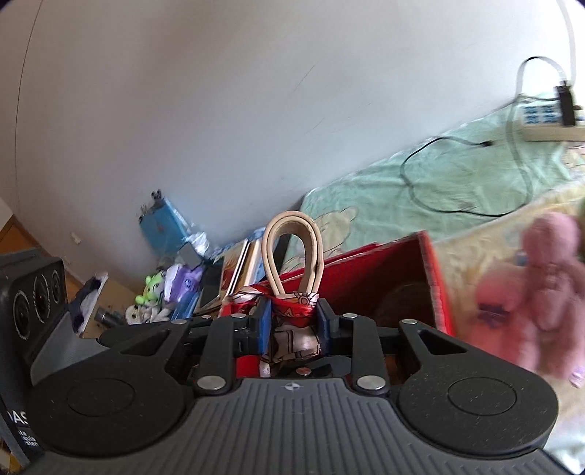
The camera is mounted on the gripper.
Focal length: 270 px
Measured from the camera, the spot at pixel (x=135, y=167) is 79.1 centimetres away.
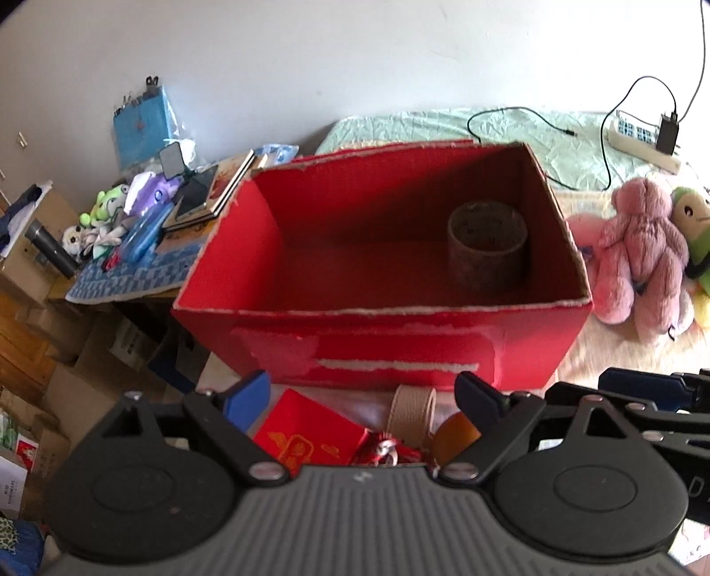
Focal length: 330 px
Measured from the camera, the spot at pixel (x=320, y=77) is 58.6 centimetres away.
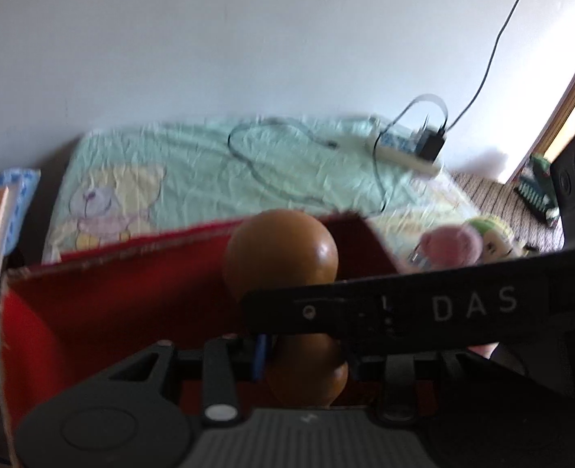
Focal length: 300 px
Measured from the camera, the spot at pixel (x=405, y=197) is 50.0 centimetres away.
